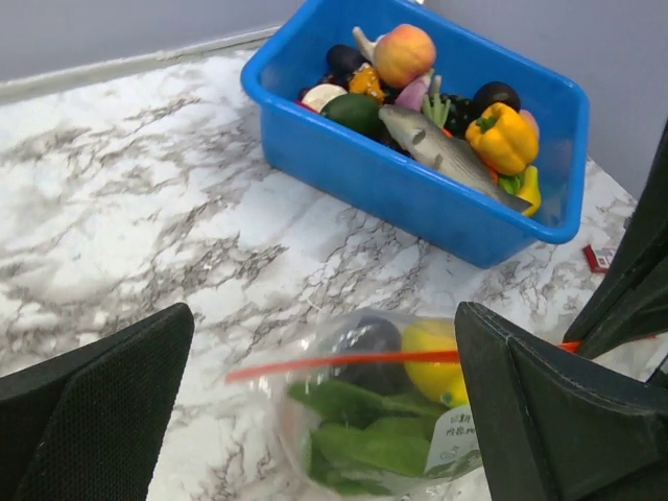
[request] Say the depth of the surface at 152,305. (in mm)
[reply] About 451 millimeters
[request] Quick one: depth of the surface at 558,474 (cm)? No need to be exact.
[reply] About 8 centimeters
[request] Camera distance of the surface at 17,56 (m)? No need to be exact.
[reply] About 0.55 meters
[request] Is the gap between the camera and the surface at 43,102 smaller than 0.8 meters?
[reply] Yes
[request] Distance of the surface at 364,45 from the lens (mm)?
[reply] About 614 millimeters
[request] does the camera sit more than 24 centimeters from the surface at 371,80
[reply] Yes
